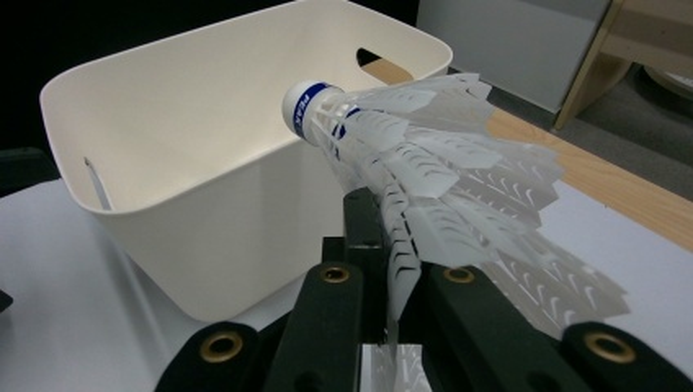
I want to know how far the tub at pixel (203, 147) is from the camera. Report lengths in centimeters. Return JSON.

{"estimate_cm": 35.7}

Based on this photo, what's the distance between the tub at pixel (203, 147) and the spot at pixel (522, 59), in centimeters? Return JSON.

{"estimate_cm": 136.1}

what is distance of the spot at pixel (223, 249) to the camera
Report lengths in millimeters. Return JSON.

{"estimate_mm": 212}

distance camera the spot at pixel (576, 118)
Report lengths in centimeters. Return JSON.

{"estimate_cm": 144.6}

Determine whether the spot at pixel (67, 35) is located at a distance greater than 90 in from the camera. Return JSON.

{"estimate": false}

